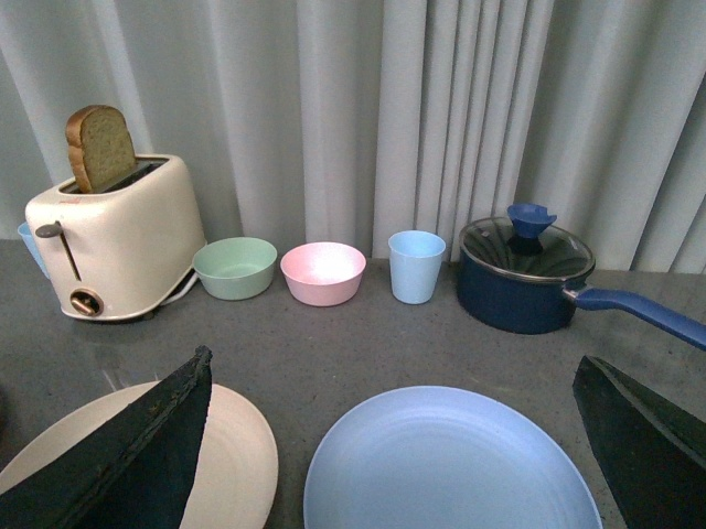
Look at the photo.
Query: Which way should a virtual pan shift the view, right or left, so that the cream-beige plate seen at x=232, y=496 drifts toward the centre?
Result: left
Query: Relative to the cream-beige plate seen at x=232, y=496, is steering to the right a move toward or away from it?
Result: away from
